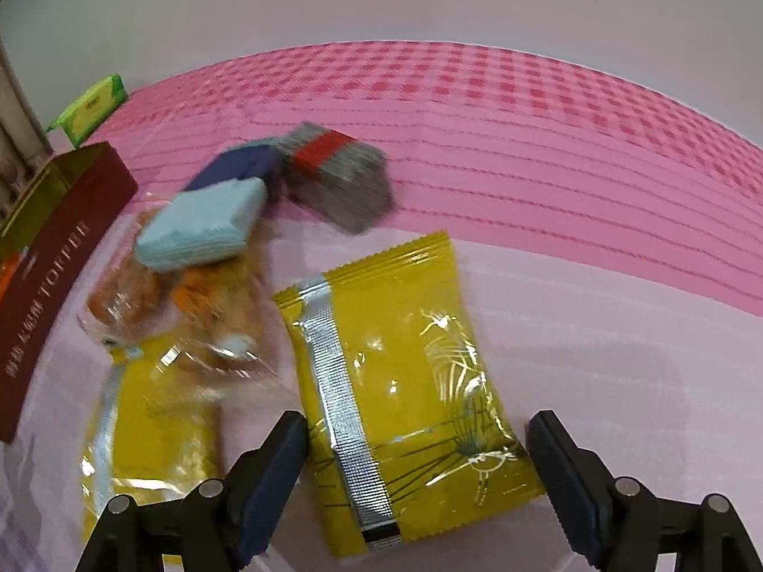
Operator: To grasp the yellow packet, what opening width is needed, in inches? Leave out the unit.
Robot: 2.3
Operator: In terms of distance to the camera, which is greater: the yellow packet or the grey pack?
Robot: grey pack
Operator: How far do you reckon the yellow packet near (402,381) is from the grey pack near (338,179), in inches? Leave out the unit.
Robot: 3.4
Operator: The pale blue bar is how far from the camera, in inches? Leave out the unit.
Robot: 4.6
